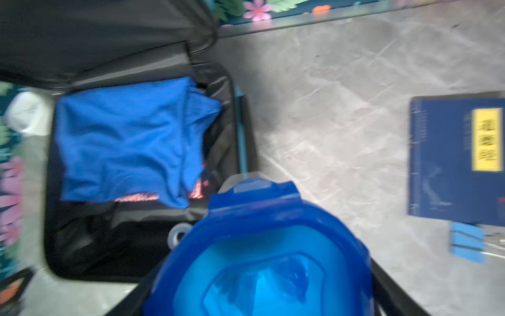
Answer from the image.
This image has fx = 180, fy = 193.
[request] From this photo, how wide is the blue cloth at (130, 131)? (Unit: millimetres)
[reply] 263 millimetres
